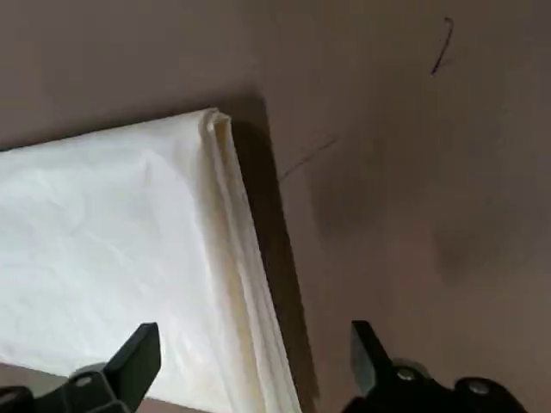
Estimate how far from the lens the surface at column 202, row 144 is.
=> approximately 16.2 centimetres
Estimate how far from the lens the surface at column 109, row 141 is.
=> approximately 19.2 centimetres
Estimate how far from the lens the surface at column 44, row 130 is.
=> approximately 23.7 centimetres
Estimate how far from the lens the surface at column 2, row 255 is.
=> approximately 30.4 centimetres
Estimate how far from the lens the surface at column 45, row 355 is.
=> approximately 34.6 centimetres
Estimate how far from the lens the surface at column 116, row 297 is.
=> approximately 25.8 centimetres
